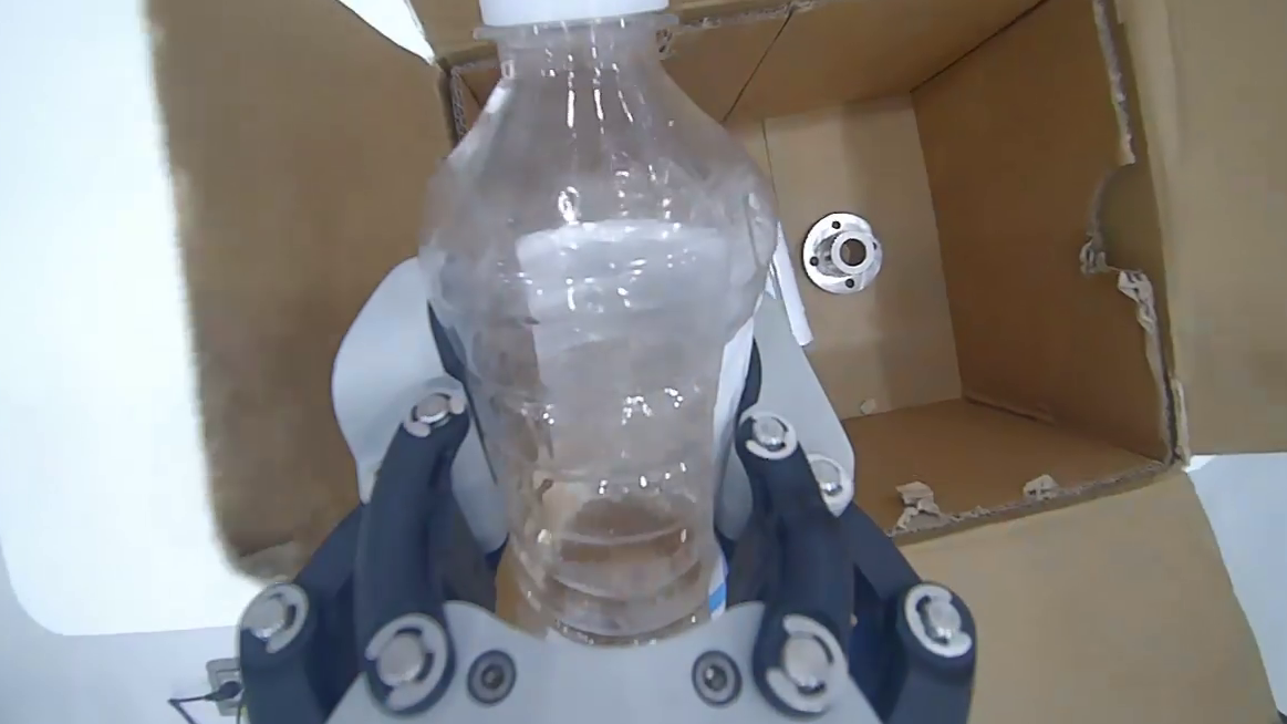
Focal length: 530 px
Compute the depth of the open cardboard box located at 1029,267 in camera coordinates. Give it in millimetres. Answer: 298 mm.
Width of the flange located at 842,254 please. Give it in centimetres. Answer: 5.8 cm.
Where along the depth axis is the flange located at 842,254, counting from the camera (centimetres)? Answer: 37.3 cm.
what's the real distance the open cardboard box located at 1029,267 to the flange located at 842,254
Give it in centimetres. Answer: 11.0 cm.
